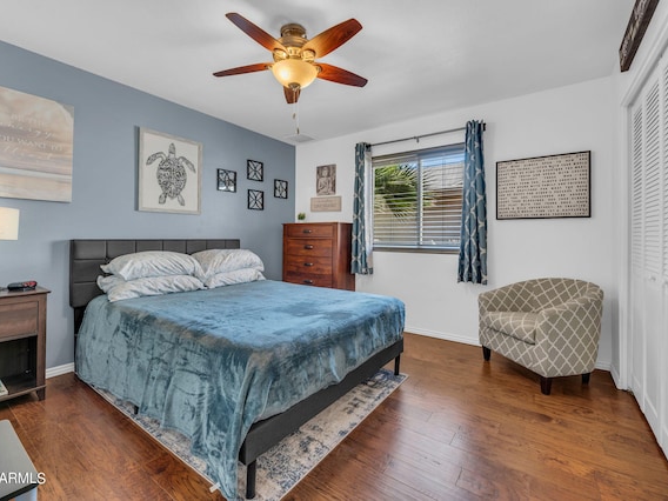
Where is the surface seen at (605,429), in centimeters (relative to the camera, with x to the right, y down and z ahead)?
(171, 113, 205)

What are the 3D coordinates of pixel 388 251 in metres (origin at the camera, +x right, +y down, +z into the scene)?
(0.74, 0.01, 4.39)

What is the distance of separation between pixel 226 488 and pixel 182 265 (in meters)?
2.15

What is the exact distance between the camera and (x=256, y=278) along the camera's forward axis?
374 centimetres

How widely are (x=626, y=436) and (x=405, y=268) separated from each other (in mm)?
2584

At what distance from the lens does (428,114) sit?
12.9 ft

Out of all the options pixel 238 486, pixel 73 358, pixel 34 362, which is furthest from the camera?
pixel 73 358

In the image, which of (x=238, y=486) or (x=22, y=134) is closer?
(x=238, y=486)

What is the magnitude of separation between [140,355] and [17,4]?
239 cm

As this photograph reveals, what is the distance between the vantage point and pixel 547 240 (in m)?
3.26

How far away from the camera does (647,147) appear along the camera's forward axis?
215 cm

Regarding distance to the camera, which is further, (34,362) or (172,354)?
(34,362)

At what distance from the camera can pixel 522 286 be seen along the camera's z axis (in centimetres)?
320

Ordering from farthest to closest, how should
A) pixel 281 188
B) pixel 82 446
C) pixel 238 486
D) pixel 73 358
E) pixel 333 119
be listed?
pixel 281 188 > pixel 333 119 > pixel 73 358 > pixel 82 446 > pixel 238 486

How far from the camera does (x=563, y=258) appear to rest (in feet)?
10.4

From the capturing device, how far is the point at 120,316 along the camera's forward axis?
2343 millimetres

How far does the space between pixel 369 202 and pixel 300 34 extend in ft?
7.97

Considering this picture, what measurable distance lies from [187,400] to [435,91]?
338cm

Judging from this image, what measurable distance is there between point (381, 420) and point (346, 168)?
3.43 meters

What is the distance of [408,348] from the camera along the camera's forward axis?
3.61 m

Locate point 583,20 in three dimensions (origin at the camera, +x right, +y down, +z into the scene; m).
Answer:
(1.71, -1.57, 2.22)

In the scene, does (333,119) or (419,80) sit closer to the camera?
(419,80)

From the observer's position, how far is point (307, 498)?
59.4 inches
